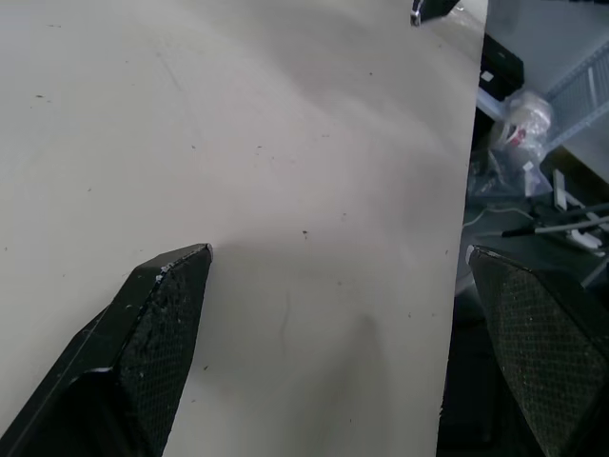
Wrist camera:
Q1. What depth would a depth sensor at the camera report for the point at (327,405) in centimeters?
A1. 10.0

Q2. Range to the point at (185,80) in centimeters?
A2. 13.5

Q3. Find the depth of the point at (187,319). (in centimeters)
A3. 8.3

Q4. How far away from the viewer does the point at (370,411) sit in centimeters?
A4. 10.5

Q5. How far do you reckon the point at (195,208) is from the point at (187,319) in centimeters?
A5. 3.9

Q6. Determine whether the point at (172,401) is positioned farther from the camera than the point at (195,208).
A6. No.

